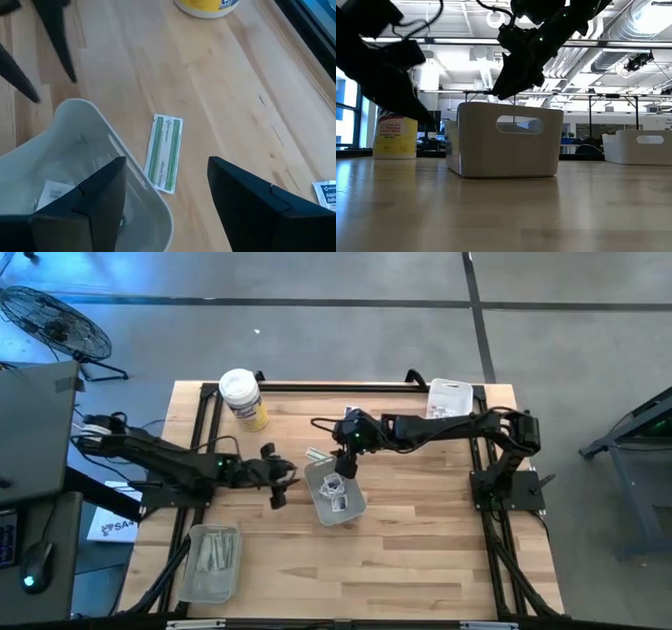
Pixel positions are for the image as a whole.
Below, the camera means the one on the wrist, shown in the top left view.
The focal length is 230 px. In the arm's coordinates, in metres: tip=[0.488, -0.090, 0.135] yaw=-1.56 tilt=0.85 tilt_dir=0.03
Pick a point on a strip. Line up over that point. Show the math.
Strip: pixel (164, 152)
Spot straight below the gripper: (162, 207)
Offset right in the picture ≈ 0.004 m
Offset up in the picture ≈ 0.060 m
Picture right, in the arm's axes = (cos(yaw), sin(yaw)) = (cos(-1.56), sin(-1.56)) = (0.011, -1.000)
Picture up, in the arm's axes = (-sin(yaw), cos(yaw)) = (1.000, 0.011)
Move = offset right × picture right + offset up × picture up = 0.004 × (0.011, -1.000) + 0.060 × (1.000, 0.011) = (0.060, -0.003) m
New position = tip + move = (0.488, -0.090) + (0.060, -0.003) = (0.548, -0.093) m
Length of the move = √(0.060² + (-0.003)²) = 0.060 m
Already lined up (within 0.02 m)? 0.060 ≥ 0.02, so no
